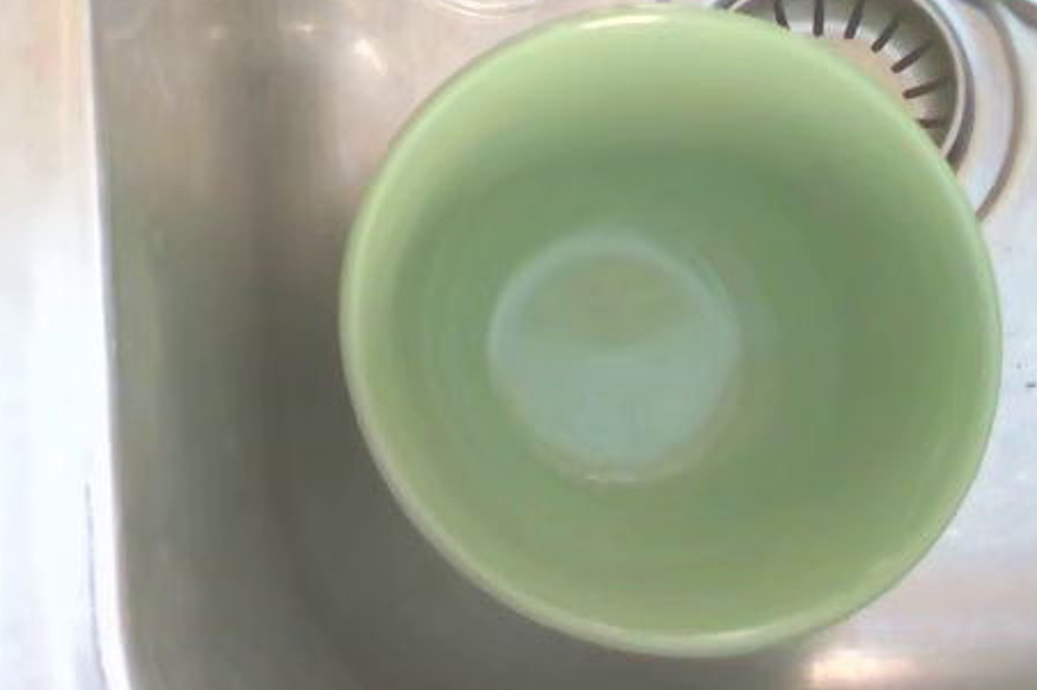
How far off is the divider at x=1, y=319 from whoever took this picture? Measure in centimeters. Its depth is about 21.7 centimeters.
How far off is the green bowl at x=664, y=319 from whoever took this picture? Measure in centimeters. Its depth is about 40.4 centimeters.
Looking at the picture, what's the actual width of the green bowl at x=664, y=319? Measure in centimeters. Probably around 15.7 centimeters.
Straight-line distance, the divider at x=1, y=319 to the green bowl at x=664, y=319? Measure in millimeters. About 234 millimeters apart.
